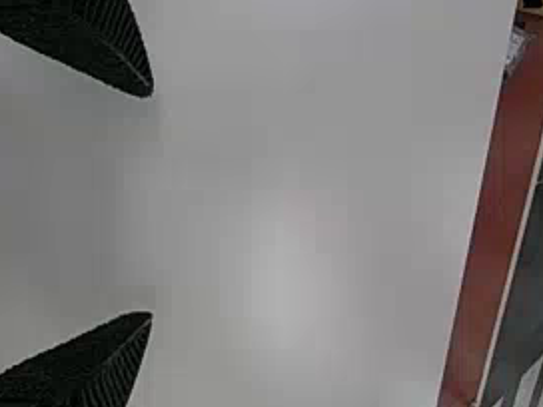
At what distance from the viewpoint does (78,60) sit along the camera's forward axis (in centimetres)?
18.0

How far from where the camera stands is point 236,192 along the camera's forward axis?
281mm

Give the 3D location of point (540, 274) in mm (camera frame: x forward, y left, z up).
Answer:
(3265, -2180, -578)

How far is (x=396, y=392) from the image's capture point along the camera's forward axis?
0.506m

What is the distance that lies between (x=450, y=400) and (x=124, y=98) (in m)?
3.303

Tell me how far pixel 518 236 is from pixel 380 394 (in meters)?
2.738

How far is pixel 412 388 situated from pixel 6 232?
49.0cm

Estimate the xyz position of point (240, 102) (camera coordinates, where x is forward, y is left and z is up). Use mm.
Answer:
(262, 18, 60)

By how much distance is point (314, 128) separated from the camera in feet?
0.991

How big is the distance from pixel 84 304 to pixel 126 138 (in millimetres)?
92

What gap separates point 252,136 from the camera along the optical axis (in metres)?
0.275

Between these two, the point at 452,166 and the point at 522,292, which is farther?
the point at 522,292

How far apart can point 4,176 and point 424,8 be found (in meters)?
0.305

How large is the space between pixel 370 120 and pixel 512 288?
318.5cm

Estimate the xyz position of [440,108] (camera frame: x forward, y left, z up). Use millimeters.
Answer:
(385, -156, 88)

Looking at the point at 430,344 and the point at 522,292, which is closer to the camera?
the point at 430,344

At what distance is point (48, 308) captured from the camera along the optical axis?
23.5 cm

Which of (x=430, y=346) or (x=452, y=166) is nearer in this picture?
(x=452, y=166)

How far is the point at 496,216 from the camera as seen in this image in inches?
96.15

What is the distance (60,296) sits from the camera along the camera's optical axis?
236 millimetres

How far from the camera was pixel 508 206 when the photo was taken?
2505 millimetres

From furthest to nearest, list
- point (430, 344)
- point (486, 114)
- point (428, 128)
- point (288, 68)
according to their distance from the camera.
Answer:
point (430, 344) → point (486, 114) → point (428, 128) → point (288, 68)

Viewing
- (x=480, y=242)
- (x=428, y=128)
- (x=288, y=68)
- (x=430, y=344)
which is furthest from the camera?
(x=480, y=242)
